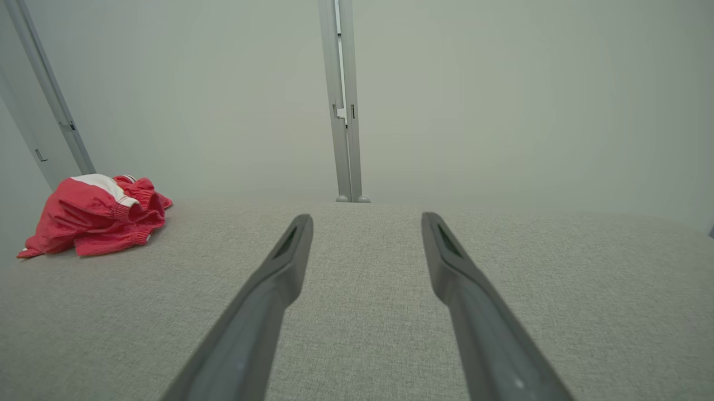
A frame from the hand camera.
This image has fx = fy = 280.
Operator: how far away is point (157, 116) from the camera in this shot
Give it in cm. Format: JSON
Robot: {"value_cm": 85.2}
Operator: how far away is point (292, 185) from the camera in this shot
Give it in cm. Format: JSON
Robot: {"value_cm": 85.6}
Operator: how far away is point (56, 162) from the camera in this shot
Give it in cm. Format: JSON
Robot: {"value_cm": 101.1}
Operator: how far away is the garment near (95, 214) from the camera in this shot
Give it in cm. Format: JSON
Robot: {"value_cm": 36.4}
Operator: how far away is point (608, 240) from the camera in this shot
Give it in cm. Format: JSON
Robot: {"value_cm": 35.0}
